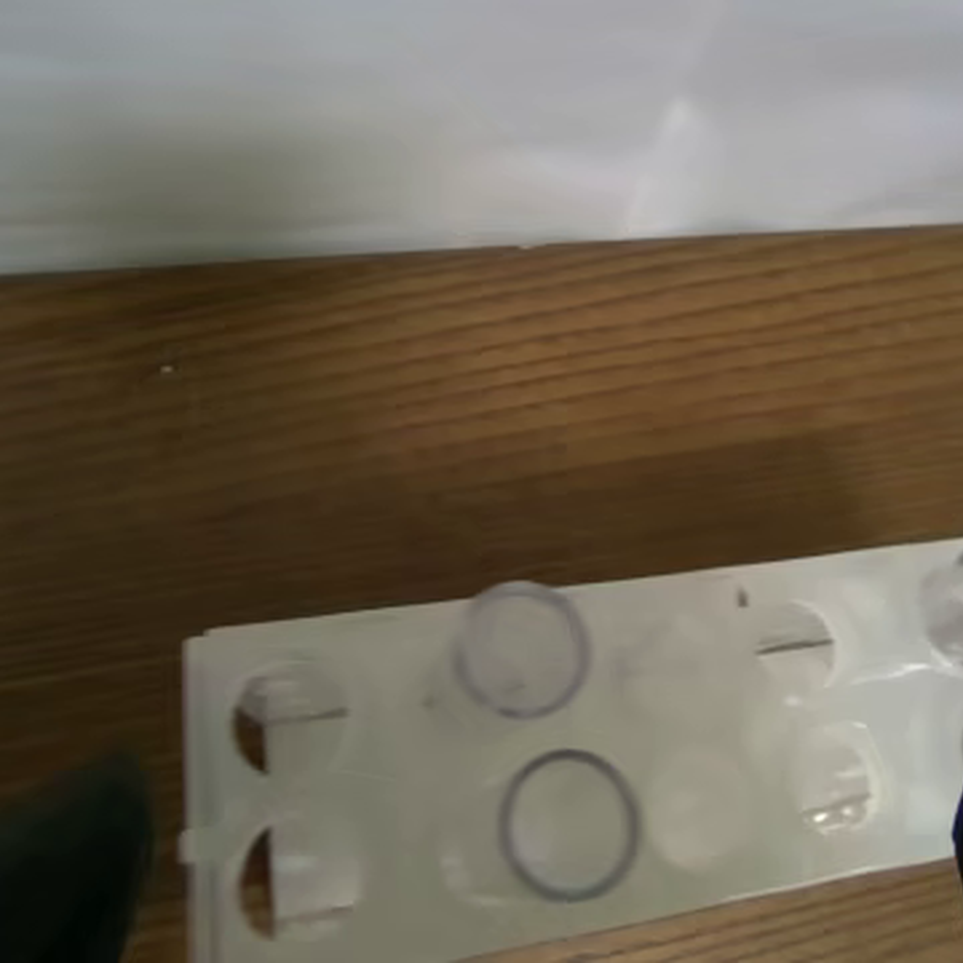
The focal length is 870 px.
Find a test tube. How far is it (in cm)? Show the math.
Location: (520, 651)
Edge pixels: (485, 726), (553, 590)
Apparent size = √((553 - 485)² + (726 - 590)²) = 152 px
True size ≈ 2.5 cm
Distance from the camera = focal length × true size / apparent size = 870 × 2.5 / 152 = 14.3 cm
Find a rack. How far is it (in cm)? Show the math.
Location: (707, 728)
Edge pixels: (682, 577), (733, 899)
Apparent size = √((733 - 682)² + (899 - 577)²) = 326 px
True size ≈ 5.3 cm
Distance from the camera = focal length × true size / apparent size = 870 × 5.3 / 326 = 14.1 cm
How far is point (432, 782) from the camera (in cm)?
13.6
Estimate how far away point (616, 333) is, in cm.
28.3
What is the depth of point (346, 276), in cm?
27.6
